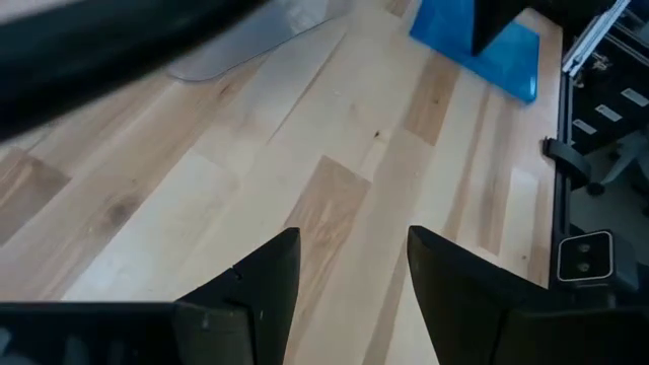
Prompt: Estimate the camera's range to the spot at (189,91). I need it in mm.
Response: 261mm

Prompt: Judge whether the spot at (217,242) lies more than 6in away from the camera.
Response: yes

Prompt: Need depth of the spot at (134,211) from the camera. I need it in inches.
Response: 8.4in

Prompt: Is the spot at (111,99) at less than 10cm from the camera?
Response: no

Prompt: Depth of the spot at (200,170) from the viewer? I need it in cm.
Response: 23.7cm

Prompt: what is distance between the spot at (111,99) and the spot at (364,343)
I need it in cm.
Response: 25.2cm

